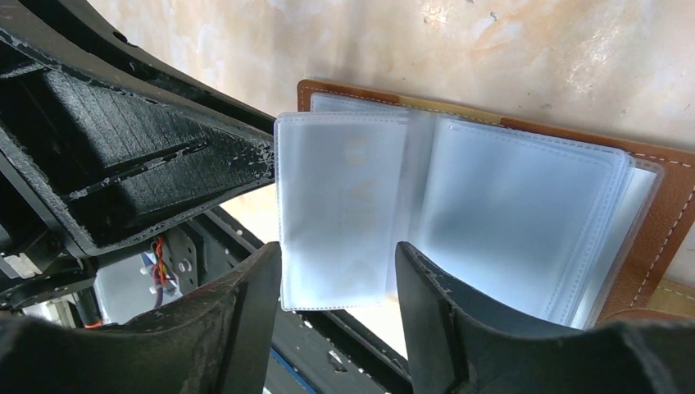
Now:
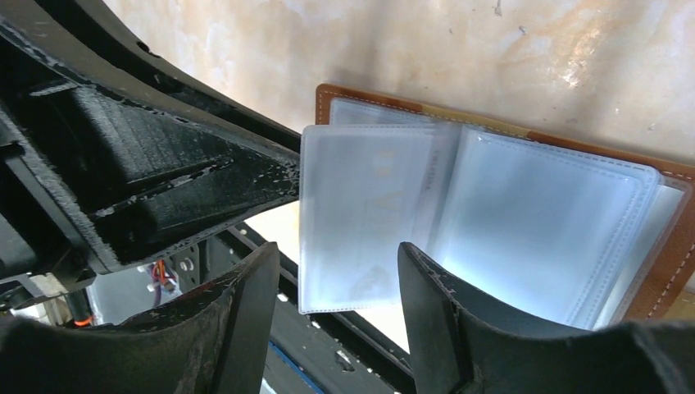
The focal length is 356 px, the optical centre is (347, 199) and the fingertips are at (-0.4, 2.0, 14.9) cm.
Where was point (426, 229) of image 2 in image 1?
[405, 221]
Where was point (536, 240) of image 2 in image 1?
[512, 230]
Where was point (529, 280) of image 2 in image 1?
[505, 273]
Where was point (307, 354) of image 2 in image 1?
[301, 354]
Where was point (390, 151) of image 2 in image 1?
[362, 139]
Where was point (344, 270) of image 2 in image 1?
[327, 265]
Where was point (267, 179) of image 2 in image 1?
[242, 161]
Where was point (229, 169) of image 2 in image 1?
[203, 152]
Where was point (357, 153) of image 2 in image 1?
[331, 141]
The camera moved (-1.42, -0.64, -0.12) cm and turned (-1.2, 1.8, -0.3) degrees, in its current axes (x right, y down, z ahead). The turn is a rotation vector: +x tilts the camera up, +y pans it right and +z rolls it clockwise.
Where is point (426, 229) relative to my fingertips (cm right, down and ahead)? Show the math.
Match in image 1: (405, 221)
Lens distortion: small
With the camera's turn undone = (405, 221) rotated by (1.2, -1.8, 0.3) degrees = (393, 214)
Disparity in x = 393 − 426 = -33 px
Pixels from centre = 393 − 347 = 46 px
Depth = (focal length × move right − pixels from centre × move ahead) ÷ disparity = (356 × (-1.42) − 46 × (-0.12)) ÷ (-33) = (-505.52 − (-5.52)) ÷ (-33) = -500 ÷ (-33) = 15.2 cm
Right of the camera = (x − centre x) × depth ÷ focal length = (426 − 347) × 15.2 ÷ 356 = 3.4 cm
Down from the camera = (y − centre y) × depth ÷ focal length = (229 − 199) × 15.2 ÷ 356 = 1.3 cm
Offset = (right, down, depth) − fingertips = (3.4, 1.3, 15.2) − (-0.4, 2.0, 14.9) = (3.8, -0.7, 0.3) cm
Would closing now pinch that exact spot? maybe
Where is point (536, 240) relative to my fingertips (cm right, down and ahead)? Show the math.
Match in image 1: (512, 230)
Lens distortion: small
With the camera's turn undone = (512, 230) rotated by (1.2, -1.8, 0.3) degrees = (498, 223)
Disparity in x = 498 − 536 = -38 px
Pixels from centre = 498 − 347 = 151 px
Depth = (focal length × move right − pixels from centre × move ahead) ÷ disparity = (356 × (-1.42) − 151 × (-0.12)) ÷ (-38) = (-505.52 − (-18.12)) ÷ (-38) = -487.4 ÷ (-38) = 12.8 cm
Right of the camera = (x − centre x) × depth ÷ focal length = (536 − 347) × 12.8 ÷ 356 = 6.8 cm
Down from the camera = (y − centre y) × depth ÷ focal length = (240 − 199) × 12.8 ÷ 356 = 1.5 cm
Offset = (right, down, depth) − fingertips = (6.8, 1.5, 12.8) − (-0.4, 2.0, 14.9) = (7.2, -0.5, -2.1) cm
Would closing now pinch that exact spot? no
